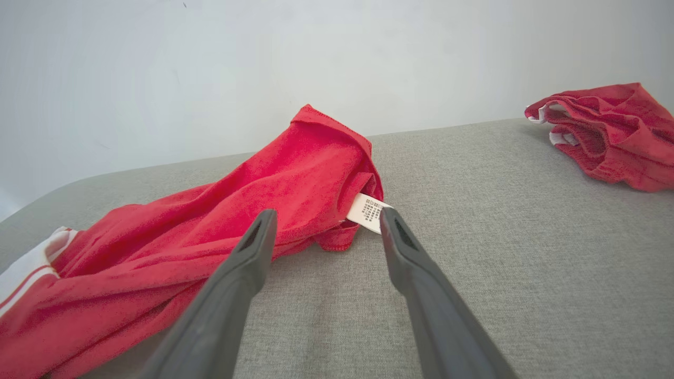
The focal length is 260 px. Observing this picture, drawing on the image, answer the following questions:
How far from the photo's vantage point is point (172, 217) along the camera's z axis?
0.197m

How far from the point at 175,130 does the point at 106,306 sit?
22.98 inches

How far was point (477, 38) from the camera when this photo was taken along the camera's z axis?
1.461ft

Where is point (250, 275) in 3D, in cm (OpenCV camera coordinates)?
(-2.8, 2.2, 8.4)

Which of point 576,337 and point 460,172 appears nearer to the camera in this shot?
point 576,337

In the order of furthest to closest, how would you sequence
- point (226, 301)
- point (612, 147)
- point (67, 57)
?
point (67, 57) > point (612, 147) > point (226, 301)

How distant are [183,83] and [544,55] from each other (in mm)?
709

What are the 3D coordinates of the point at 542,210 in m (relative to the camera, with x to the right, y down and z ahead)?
(0.161, 0.002, 0.199)

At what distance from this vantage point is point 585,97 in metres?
0.230

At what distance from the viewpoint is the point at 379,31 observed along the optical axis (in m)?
0.458

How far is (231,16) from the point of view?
0.468 m

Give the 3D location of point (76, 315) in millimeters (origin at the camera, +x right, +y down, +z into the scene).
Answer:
(-151, 62, 141)

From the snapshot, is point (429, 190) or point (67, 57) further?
point (67, 57)

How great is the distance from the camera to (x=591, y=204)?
19.6cm

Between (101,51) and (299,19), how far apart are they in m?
0.438

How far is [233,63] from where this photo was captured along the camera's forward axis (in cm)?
51.5

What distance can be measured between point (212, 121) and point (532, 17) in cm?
65.1

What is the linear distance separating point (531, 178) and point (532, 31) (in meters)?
0.376

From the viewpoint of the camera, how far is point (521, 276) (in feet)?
0.524

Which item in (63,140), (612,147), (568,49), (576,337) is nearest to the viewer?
(576,337)

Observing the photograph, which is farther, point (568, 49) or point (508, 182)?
point (568, 49)

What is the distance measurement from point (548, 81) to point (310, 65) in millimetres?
451

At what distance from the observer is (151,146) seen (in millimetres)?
643
